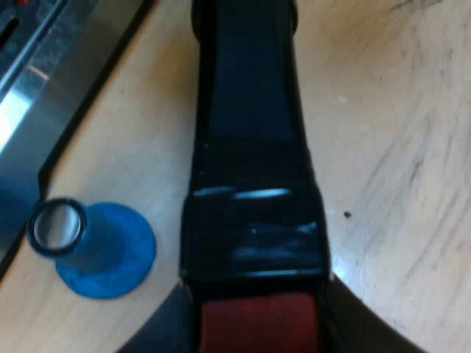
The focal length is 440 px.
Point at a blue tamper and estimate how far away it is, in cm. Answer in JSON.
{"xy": [100, 244], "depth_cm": 19.1}
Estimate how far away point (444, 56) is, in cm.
27.0
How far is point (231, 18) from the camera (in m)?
0.10
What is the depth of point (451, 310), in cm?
22.9
